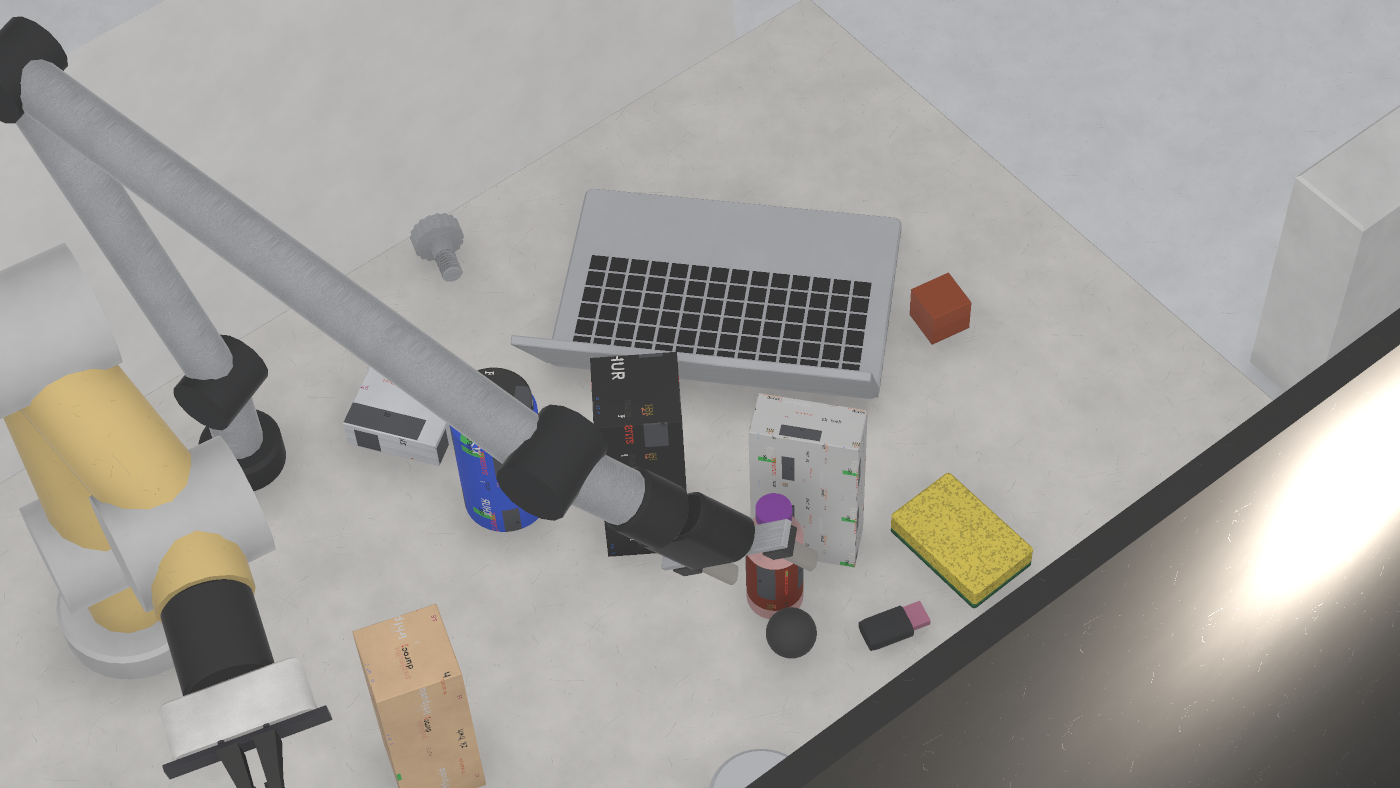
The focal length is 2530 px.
The spot at 139,118 is less than 1 meter from camera, true?
Answer: no
Tell me the distance between the camera and the sponge at 961,540.
Answer: 2.16 meters, roughly.
how far the bolt at 439,243 from the bottle at 769,575
Answer: Close to 0.49 meters.
Find the real distance, not the image one, between the sponge at 961,540 and the box at 812,469.
Answer: 0.17 meters
Are the camera and the bolt at 439,243 separated by more than 3 meters?
Answer: no
